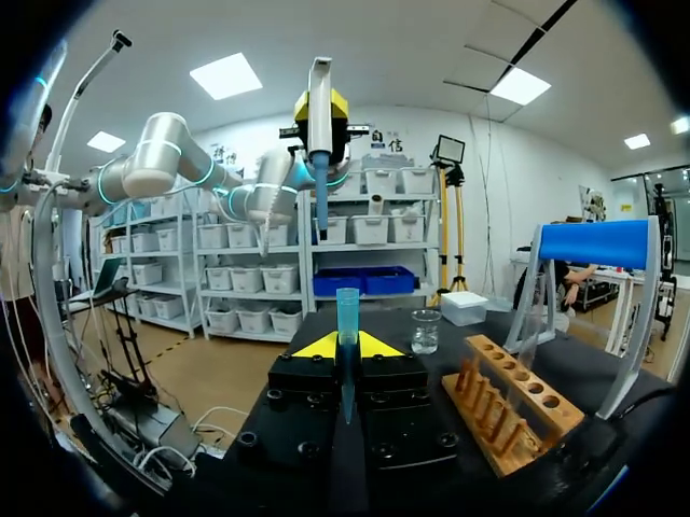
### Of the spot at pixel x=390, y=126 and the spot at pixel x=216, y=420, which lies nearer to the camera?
The spot at pixel x=216, y=420

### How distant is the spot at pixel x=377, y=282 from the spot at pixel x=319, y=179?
1.68 metres

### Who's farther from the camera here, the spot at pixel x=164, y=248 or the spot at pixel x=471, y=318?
The spot at pixel x=164, y=248

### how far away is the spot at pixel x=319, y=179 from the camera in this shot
0.21 metres

